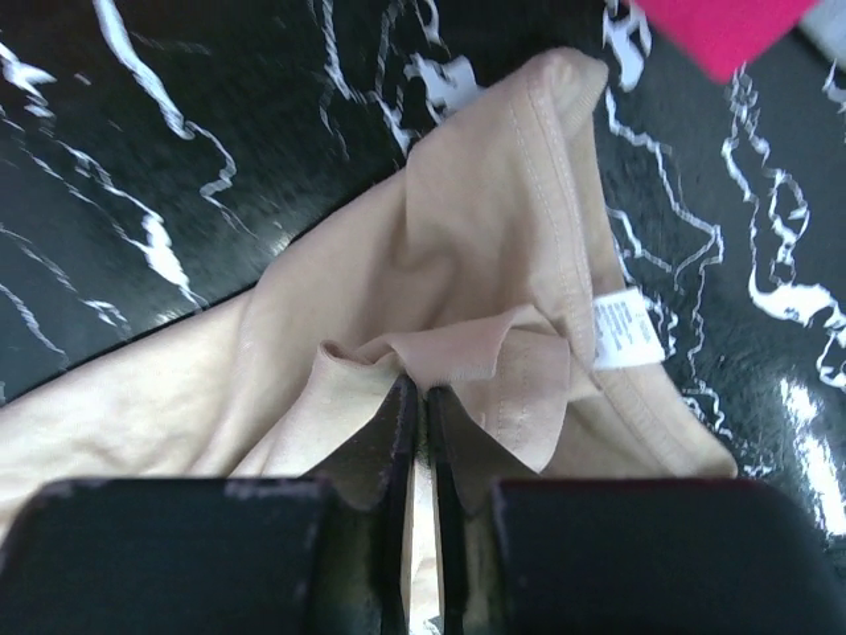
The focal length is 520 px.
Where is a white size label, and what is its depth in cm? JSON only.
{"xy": [627, 340], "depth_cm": 18.4}
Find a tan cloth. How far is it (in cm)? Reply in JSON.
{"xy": [485, 237], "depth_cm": 16.5}
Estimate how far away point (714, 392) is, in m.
0.211
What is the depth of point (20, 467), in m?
0.235
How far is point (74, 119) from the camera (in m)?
0.177
